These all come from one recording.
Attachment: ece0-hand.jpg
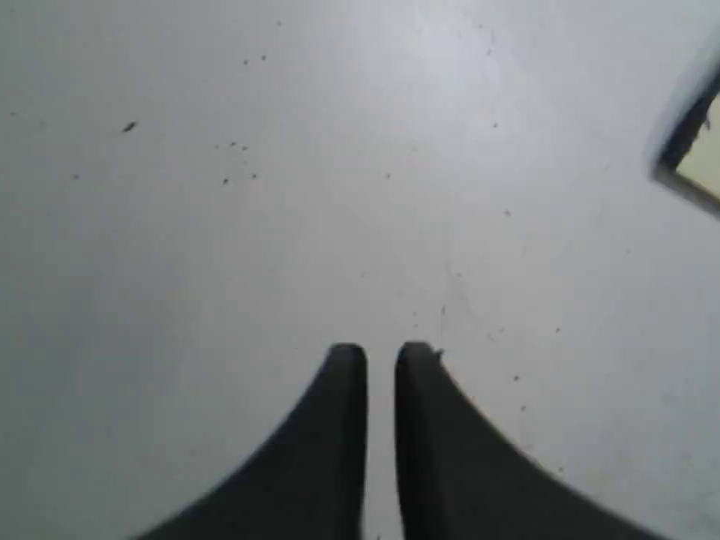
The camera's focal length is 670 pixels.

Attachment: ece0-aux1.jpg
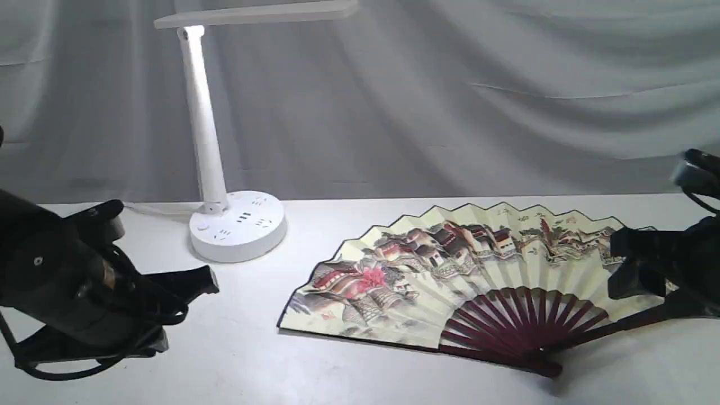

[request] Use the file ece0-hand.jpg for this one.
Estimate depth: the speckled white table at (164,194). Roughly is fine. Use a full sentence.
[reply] Looking through the camera, the speckled white table at (164,194) is about 202 mm away.
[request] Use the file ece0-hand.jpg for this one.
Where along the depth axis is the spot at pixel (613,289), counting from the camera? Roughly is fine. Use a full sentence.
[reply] As far as I can tell, the spot at pixel (613,289) is 230 mm from the camera.
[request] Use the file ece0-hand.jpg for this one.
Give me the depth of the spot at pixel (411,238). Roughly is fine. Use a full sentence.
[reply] In camera coordinates, the spot at pixel (411,238) has a depth of 217 mm.
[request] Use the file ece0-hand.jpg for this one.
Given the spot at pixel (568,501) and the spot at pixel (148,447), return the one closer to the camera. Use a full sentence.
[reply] Of the spot at pixel (148,447) and the spot at pixel (568,501), the one nearer the lens is the spot at pixel (568,501).
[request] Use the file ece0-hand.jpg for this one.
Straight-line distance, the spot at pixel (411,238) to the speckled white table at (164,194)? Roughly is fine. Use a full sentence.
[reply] The spot at pixel (411,238) and the speckled white table at (164,194) sit about 77 mm from each other.
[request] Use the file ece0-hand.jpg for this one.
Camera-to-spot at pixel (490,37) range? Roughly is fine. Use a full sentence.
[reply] Measured from the camera, the spot at pixel (490,37) is 224 mm away.
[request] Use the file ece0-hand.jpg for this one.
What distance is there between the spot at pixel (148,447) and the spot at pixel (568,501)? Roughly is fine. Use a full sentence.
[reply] The spot at pixel (568,501) lies at a distance from the spot at pixel (148,447) of about 157 mm.
